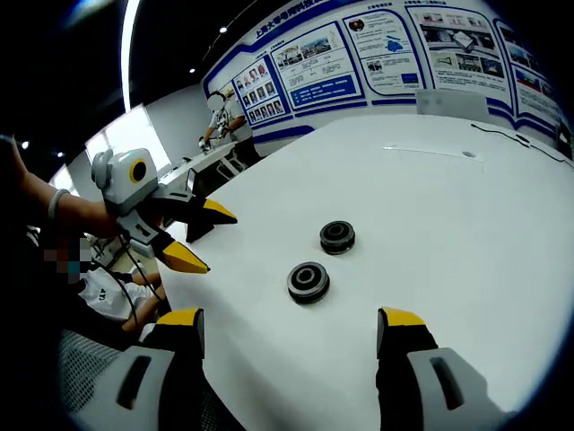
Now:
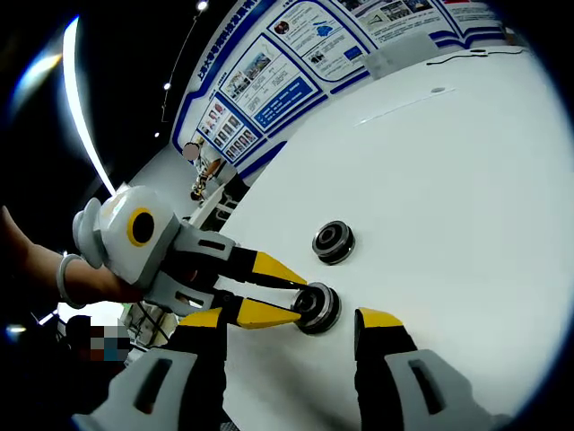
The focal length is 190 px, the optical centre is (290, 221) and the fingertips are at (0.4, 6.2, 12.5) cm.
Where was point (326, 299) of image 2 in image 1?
[322, 279]
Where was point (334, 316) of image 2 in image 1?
[321, 294]
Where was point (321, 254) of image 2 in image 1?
[325, 242]
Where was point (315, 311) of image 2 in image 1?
[309, 285]
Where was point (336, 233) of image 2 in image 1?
[344, 231]
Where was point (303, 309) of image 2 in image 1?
[300, 279]
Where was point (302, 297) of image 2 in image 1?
[303, 270]
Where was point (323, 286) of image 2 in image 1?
[322, 268]
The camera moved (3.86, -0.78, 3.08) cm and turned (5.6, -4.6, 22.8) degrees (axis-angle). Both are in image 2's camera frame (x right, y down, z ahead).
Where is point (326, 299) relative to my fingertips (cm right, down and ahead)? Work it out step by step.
Same point in image 1: (322, 279)
Lens distortion: small
Corrected for the turn = (322, 279) rotated by (-5.6, 4.6, -22.8) degrees = (364, 280)
Shift in x = 364 − 326 = 38 px
Pixels from centre = 364 − 290 = 74 px
Depth = (focal length × move right − pixels from centre × move ahead) / shift = (190 × 3.86 − 74 × 3.08) / 38 = (733.4 − 227.92) / 38 = 505.48 / 38 = 13.3 cm
Right of the camera ≈ 2.7 cm
Down from the camera ≈ 5.8 cm
Offset = (right, down, depth) − fingertips = (2.7, 5.8, 13.3) − (0.4, 6.2, 12.5) = (2.3, -0.4, 0.8) cm
Between the fingers? maybe
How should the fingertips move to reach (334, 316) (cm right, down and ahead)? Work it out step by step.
Same point in image 1: (321, 294)
Lens distortion: large, but it mostly cancels out here
Corrected for the turn = (321, 294) rotated by (-5.6, 4.6, -22.8) degrees = (370, 295)
Shift in x = 370 − 334 = 36 px
Pixels from centre = 370 − 290 = 80 px
Depth = (focal length × move right − pixels from centre × move ahead) / shift = (190 × 3.86 − 80 × 3.08) / 36 = (733.4 − 246.4) / 36 = 487 / 36 = 13.5 cm
Right of the camera ≈ 3.5 cm
Down from the camera ≈ 7.5 cm
Offset = (right, down, depth) − fingertips = (3.5, 7.5, 13.5) − (0.4, 6.2, 12.5) = (3.1, 1.3, 1.0) cm
Between the fingers? maybe
